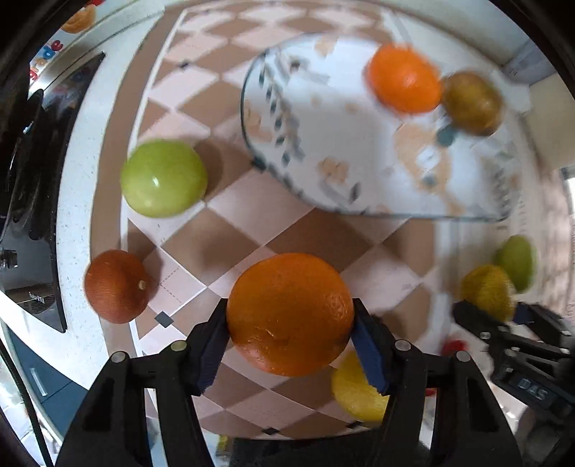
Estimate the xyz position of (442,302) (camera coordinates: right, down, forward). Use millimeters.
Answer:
(134, 52, 154)

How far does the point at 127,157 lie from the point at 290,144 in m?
0.147

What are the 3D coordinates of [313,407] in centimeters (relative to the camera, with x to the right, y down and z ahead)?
(2.1, 14.3, 15.3)

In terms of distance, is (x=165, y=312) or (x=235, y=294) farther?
(x=165, y=312)

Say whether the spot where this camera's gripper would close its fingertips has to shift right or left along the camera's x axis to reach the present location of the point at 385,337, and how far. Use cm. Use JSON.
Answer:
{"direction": "right", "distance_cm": 3.9}

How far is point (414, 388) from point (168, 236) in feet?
0.559

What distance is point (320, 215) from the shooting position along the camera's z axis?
0.494ft

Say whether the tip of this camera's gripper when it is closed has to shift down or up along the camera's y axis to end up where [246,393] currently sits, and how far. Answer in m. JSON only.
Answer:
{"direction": "down", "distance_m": 0.091}

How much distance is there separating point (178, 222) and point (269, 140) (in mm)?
88

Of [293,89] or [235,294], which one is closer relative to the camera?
[235,294]

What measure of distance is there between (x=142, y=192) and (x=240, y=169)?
0.233 feet

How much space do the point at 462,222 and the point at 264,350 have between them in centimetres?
19.2

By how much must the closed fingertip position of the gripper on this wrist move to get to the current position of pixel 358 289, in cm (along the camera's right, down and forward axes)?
(5.1, -0.1, 2.2)

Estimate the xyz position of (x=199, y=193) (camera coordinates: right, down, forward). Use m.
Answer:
(-0.058, -0.032, 0.132)

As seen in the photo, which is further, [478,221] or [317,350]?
[478,221]

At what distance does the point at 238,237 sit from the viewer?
0.150 m

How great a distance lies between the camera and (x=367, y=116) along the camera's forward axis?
142 mm

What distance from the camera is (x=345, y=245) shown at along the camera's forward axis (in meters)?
0.151

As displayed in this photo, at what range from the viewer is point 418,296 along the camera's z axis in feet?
0.503

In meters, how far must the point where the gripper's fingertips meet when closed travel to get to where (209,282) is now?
0.061

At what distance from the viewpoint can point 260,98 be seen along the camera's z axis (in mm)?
137

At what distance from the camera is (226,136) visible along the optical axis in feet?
0.487

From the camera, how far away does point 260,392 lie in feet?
0.497

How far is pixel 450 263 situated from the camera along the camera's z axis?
0.504 feet

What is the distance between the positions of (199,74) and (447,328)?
0.330 m
